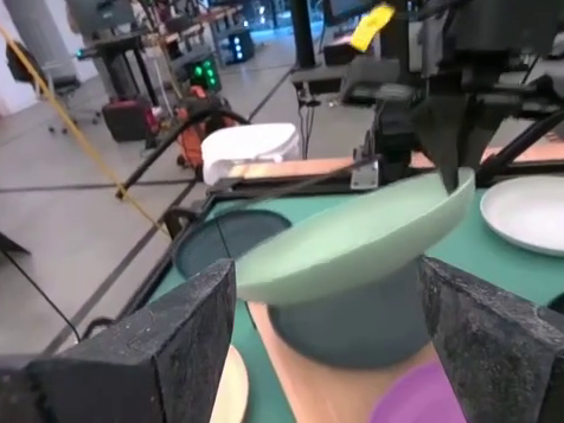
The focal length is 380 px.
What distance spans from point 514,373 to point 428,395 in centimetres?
29.5

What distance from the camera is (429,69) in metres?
0.29

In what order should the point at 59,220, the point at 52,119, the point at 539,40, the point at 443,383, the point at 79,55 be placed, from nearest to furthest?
the point at 539,40
the point at 443,383
the point at 59,220
the point at 79,55
the point at 52,119

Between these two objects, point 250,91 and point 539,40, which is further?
point 250,91

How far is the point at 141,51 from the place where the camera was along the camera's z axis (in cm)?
390.1

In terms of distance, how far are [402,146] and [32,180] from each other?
3.85m

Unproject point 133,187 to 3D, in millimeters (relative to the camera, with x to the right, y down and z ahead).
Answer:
(-1168, -186, 3061)

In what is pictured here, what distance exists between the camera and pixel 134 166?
11.261ft

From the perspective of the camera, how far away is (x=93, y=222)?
267.9 cm

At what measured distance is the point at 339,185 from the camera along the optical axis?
0.74 m

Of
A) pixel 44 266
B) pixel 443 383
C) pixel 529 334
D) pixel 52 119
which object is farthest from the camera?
pixel 52 119

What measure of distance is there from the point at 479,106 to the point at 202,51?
5190 millimetres

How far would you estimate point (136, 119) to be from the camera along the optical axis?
3.86 meters

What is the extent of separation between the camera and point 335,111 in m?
3.65

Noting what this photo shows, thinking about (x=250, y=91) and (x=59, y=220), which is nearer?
(x=59, y=220)

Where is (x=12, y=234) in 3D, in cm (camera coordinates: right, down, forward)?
(-189.7, 15.9, 274.3)

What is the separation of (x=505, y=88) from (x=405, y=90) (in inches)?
2.89

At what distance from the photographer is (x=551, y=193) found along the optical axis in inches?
23.22

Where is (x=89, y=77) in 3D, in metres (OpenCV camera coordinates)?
(-2.751, -1.917, 5.567)

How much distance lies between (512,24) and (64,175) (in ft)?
13.00

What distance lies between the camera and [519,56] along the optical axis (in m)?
0.25

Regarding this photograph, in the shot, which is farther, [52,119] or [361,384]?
[52,119]

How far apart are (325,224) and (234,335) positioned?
0.717 feet
